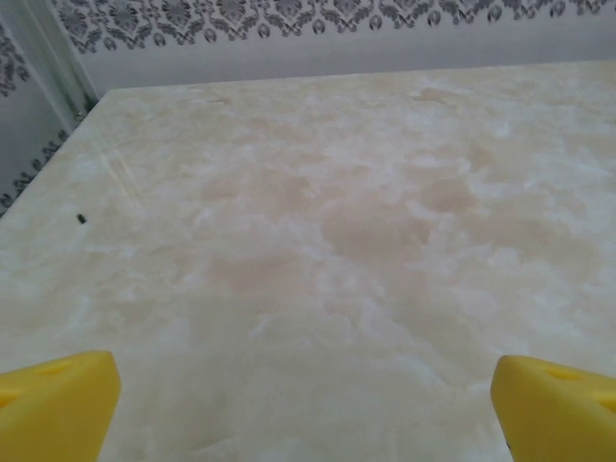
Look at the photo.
I'd like the distance from the camera to the surface at (587, 55).
A: 397 mm
B: 1327 mm
C: 887 mm
D: 593 mm
Answer: A
I'd like the distance from the camera to the surface at (590, 62).
A: 388 mm
B: 83 mm
C: 179 mm
D: 838 mm
Answer: A
I'd like the distance from the camera to the surface at (335, 185).
A: 292 mm
B: 147 mm
Answer: A
I'd like the distance from the camera to the surface at (100, 338).
A: 220 mm
B: 355 mm
Answer: A
I'd like the distance from the camera to the surface at (561, 128).
A: 315 mm
B: 211 mm
Answer: A
